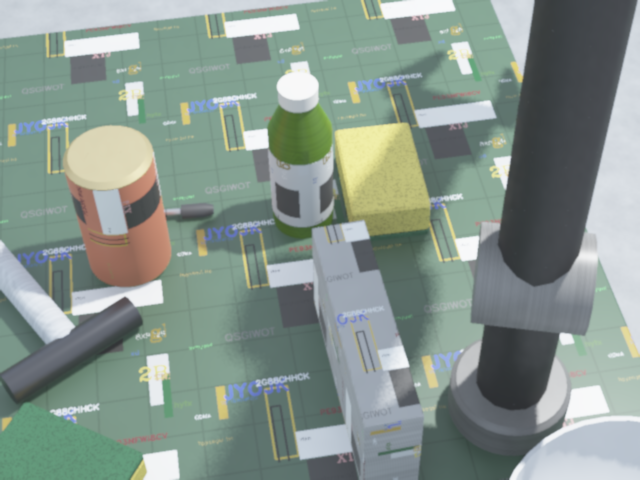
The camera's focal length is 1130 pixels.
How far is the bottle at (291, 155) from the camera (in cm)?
87.9
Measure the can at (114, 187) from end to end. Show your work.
Real span ~ 13.2 cm
Opposite edges: (100, 127), (139, 285)
Apparent span = sqrt((139 - 100)**2 + (285 - 127)**2) = 163 px
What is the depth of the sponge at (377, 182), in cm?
92.3
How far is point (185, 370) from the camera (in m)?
0.85
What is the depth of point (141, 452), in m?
0.78
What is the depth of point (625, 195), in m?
2.09
